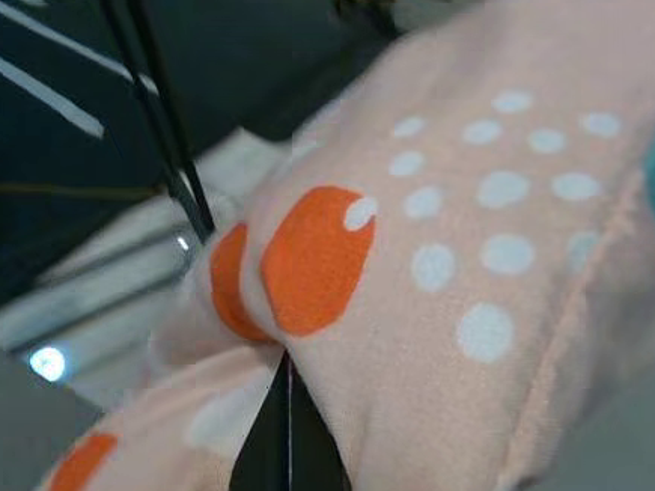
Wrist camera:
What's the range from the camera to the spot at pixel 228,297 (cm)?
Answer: 12.3 centimeters
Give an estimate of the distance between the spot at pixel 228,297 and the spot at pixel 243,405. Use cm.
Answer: 2.3 centimeters
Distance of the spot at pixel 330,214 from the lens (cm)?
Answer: 9.9 centimeters
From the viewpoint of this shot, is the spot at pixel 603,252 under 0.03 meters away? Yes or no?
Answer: no
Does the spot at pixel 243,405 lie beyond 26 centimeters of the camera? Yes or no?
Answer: no
